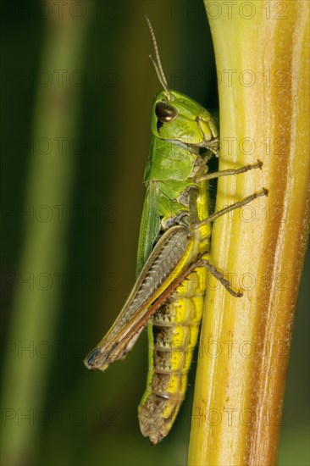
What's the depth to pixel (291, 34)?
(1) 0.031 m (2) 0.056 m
1
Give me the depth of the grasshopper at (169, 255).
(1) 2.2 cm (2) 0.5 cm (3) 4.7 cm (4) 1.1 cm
3
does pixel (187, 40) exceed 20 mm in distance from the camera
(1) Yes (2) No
1
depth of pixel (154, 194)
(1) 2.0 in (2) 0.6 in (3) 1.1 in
1
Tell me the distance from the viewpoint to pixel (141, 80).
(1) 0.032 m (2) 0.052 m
2
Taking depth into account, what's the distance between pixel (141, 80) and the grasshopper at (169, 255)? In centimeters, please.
1.1 cm
